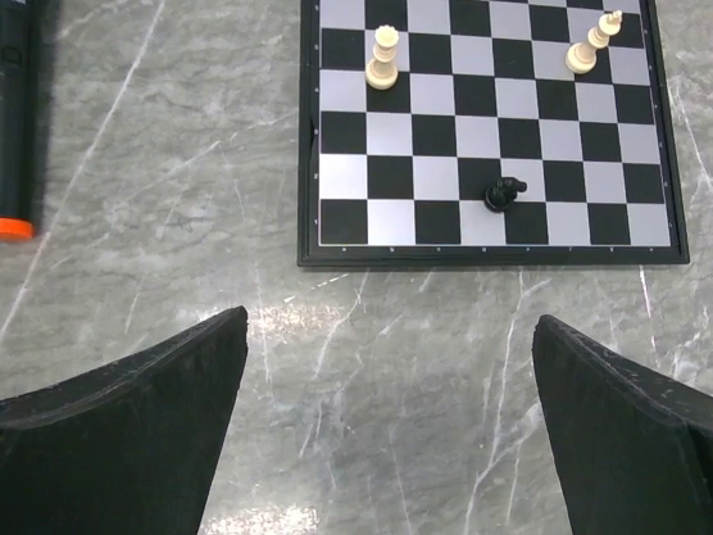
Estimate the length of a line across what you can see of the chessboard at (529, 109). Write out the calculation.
True span ~ 31.4 cm
Edges: (300, 109), (668, 109)
Apparent span = 668 - 300 = 368 px
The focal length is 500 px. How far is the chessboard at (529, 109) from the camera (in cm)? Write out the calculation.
Depth = focal length * true span / apparent span = 500 * 31.4 / 368 = 42.7 cm
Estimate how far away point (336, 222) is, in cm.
37.5
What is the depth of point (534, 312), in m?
0.406
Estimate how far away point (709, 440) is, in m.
0.061
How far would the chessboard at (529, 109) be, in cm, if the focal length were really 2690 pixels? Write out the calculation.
Depth = focal length * true span / apparent span = 2690 * 31.4 / 368 = 229.5 cm
